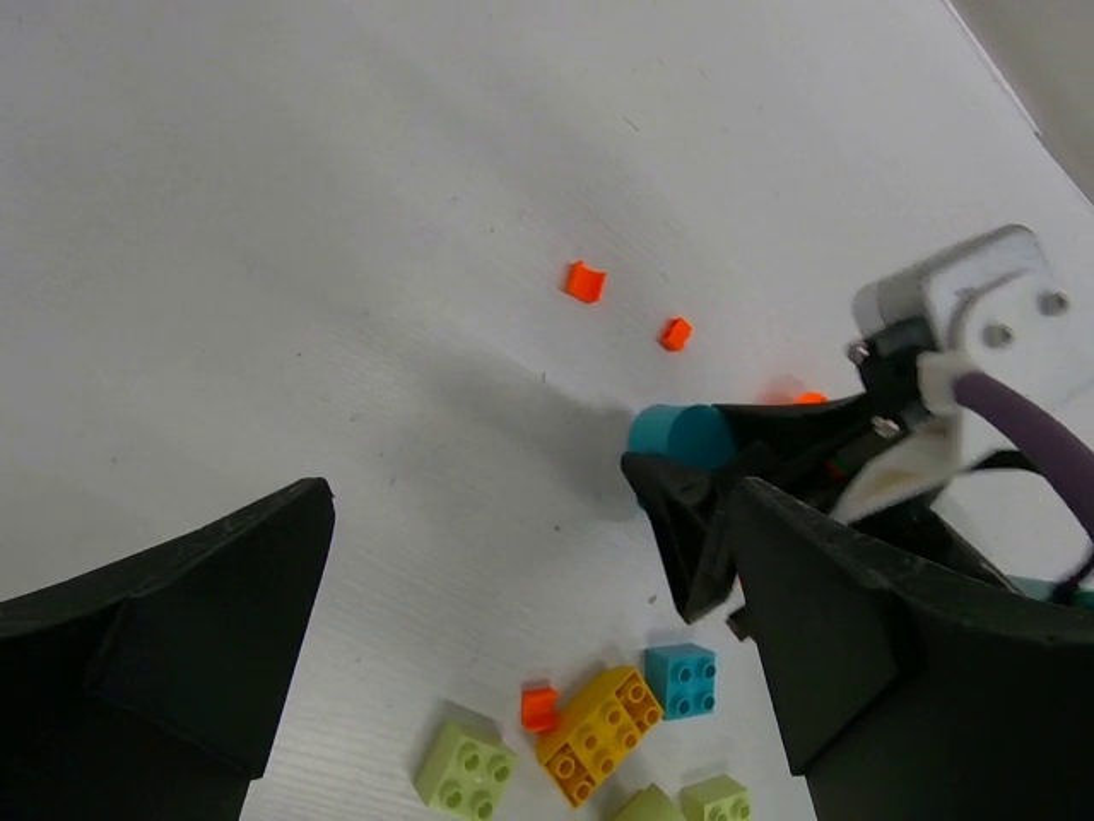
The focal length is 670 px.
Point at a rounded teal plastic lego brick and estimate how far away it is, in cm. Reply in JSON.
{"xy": [689, 435], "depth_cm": 29.8}
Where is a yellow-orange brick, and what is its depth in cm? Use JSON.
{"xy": [609, 717], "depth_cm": 31.3}
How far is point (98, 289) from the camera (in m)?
0.241
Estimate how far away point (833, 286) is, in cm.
42.8
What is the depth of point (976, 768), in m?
0.067
